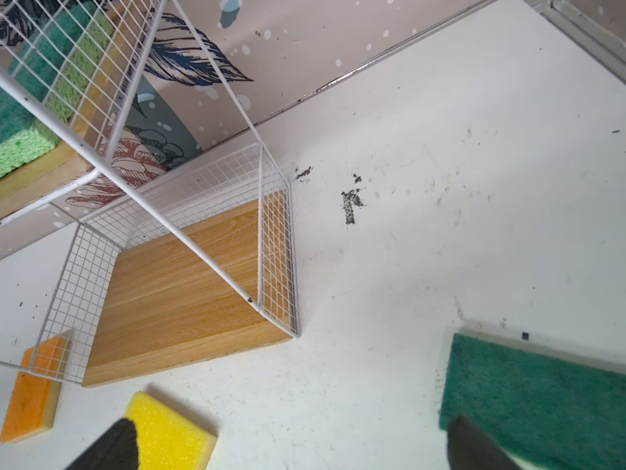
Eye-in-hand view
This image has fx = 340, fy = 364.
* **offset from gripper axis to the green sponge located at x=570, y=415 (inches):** right: 7.1 and down: 4.1
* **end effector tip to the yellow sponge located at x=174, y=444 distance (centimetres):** 29.0
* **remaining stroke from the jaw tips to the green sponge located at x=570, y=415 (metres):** 0.082
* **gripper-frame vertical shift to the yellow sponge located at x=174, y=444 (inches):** down: 8.8
